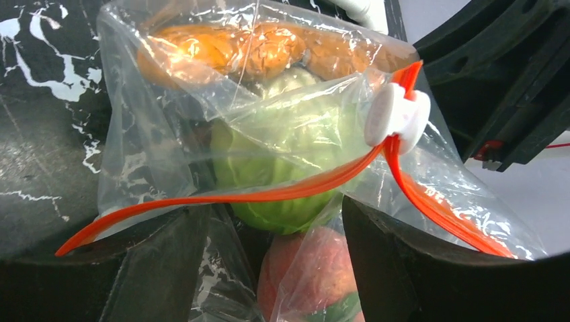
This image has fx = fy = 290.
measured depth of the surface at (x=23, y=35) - 12 centimetres.
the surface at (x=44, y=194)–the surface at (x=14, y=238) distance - 2 centimetres.
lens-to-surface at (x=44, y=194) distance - 12 centimetres.
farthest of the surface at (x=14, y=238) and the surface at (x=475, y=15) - The surface at (x=475, y=15).
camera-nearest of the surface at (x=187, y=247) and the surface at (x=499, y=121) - The surface at (x=187, y=247).
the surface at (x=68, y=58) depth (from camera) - 13 centimetres.
